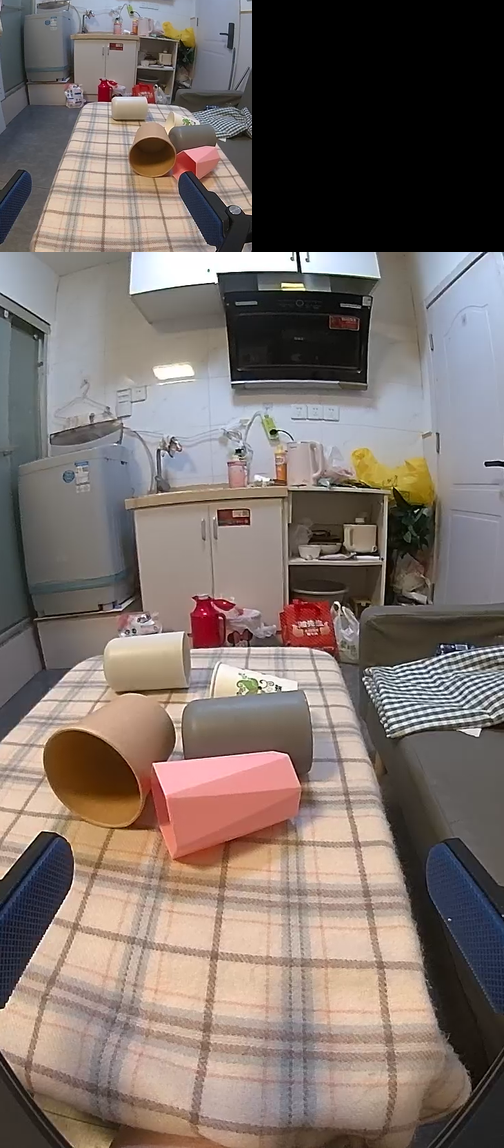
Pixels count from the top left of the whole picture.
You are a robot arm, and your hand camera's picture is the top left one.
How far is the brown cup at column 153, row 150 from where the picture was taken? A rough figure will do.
37 centimetres.
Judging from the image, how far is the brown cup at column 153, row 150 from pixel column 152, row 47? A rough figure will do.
199 centimetres.
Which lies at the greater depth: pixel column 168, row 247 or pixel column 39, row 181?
Pixel column 39, row 181.
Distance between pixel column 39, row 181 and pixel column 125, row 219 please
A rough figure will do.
85 centimetres.
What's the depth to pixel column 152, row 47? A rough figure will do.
206 centimetres.
